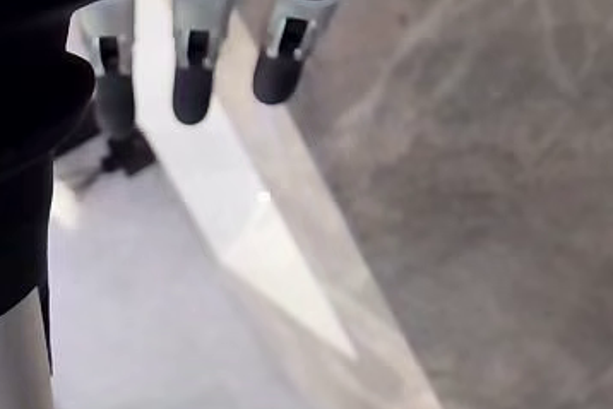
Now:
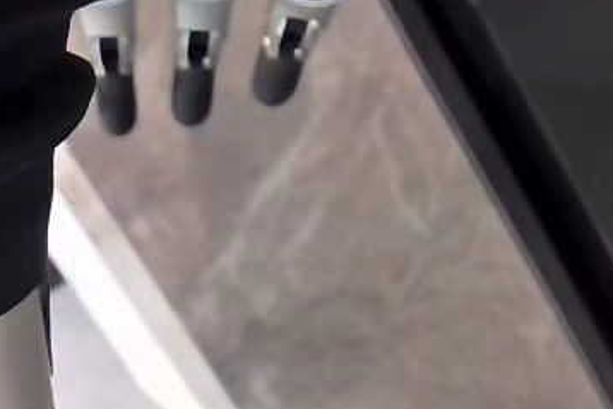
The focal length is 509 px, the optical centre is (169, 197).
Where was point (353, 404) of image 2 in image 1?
[470, 253]
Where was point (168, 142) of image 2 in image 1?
out of view
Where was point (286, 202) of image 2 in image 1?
[433, 51]
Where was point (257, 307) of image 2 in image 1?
[389, 153]
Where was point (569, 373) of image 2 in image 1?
out of view
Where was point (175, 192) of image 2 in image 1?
hidden
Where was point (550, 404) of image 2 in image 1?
out of view
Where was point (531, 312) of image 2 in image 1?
out of view
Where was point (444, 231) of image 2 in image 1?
[592, 94]
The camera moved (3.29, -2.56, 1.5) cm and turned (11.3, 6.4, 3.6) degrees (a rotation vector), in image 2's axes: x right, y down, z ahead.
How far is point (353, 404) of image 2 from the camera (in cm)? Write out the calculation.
Match in image 1: (470, 253)
Lens distortion: small
Corrected for the turn = (470, 253) rotated by (-11.3, -6.4, -3.6) degrees = (413, 335)
Disparity in y = 335 − 404 = -69 px
Pixels from centre = 335 − 197 = 138 px
Depth = (focal length × move down − pixels from centre × move ahead) / disparity = (509 × (-2.56) − 138 × 1.5) / (-69) = (-1303.04 − 207) / (-69) = -1510.04 / (-69) = 21.9 cm
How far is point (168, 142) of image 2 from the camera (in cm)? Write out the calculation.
Match in image 1: out of view, so can't triangulate
Depth by eye ≈ 20.7 cm
